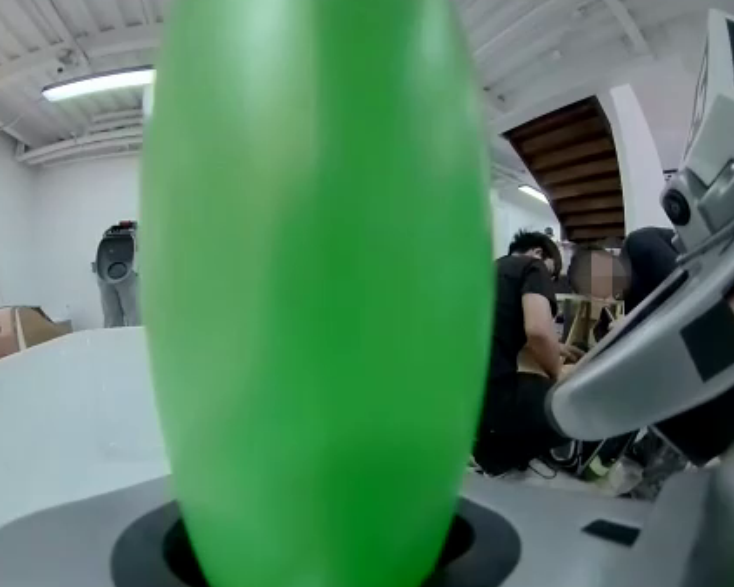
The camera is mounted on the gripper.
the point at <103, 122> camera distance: 173.9 cm
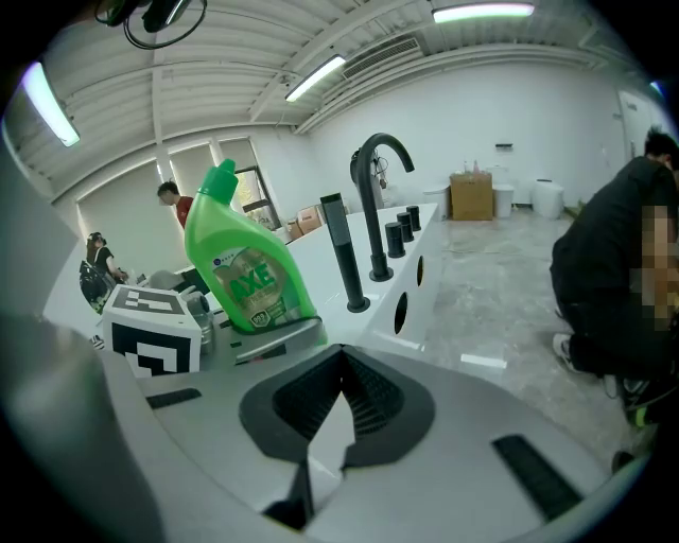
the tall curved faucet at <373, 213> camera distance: 27.6 cm
